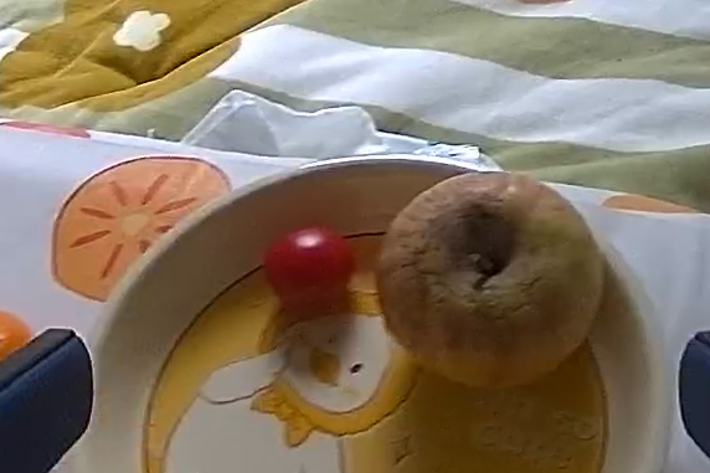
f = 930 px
To push the bowl seen at (247, 452) aside, should the gripper travel along the left or right part of the frame? left
Which side of the frame, right or left, would you cut away to lose the wrinkled brownish apple while keeping the cherry tomato seen at (309, 267)? right
Which way would a fan aimed from the wrinkled brownish apple at the cherry tomato seen at (309, 267) push the air, left or right as seen by the camera? left
If both were equally far from the lens, would the wrinkled brownish apple block more of the view behind it than the cherry tomato seen at (309, 267)? yes
In an upside-down mirrored copy of this picture, flipped only top to bottom, which half holds the part of the bowl seen at (247, 452): left or right? left
If the wrinkled brownish apple and the cherry tomato seen at (309, 267) were each laid flat in a case, which would need the shorter case, the cherry tomato seen at (309, 267) or the wrinkled brownish apple? the cherry tomato
